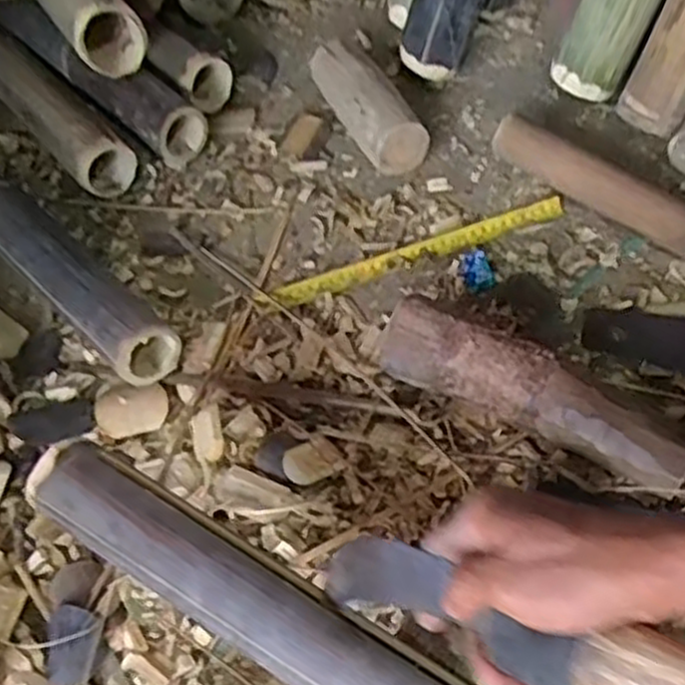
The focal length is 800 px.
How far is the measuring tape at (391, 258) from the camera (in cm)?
73.7
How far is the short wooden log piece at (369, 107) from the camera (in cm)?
79.4
